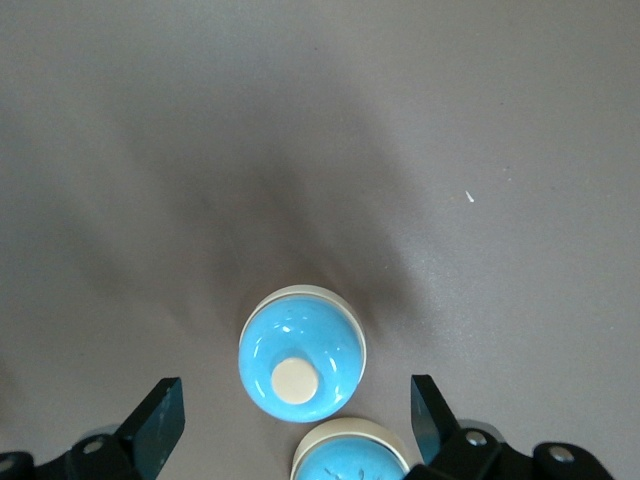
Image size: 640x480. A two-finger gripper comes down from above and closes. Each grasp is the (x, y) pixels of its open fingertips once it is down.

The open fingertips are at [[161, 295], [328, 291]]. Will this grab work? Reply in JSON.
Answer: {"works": false, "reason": "slips"}

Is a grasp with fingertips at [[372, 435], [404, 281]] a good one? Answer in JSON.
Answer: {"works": false, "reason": "misses"}

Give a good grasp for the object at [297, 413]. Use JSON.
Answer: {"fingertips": [[222, 325], [382, 366]]}

